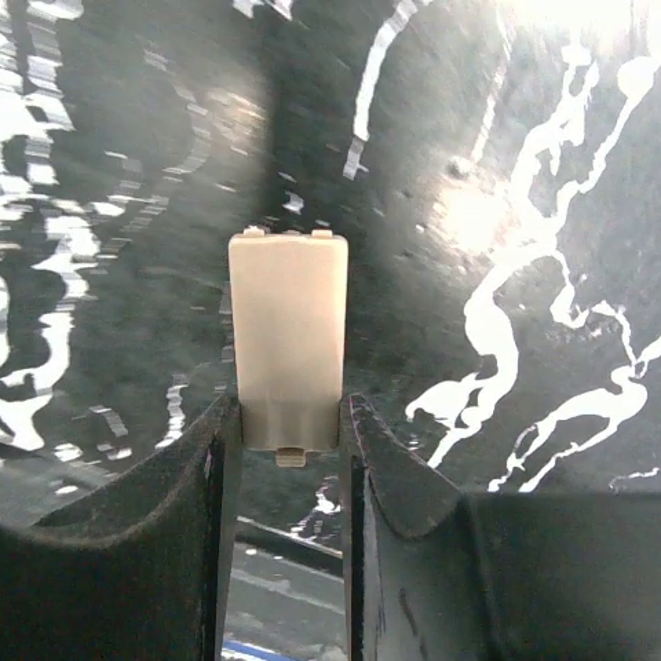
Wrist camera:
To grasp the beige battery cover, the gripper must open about 2.3 centimetres.
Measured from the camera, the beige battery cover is 11.9 centimetres away.
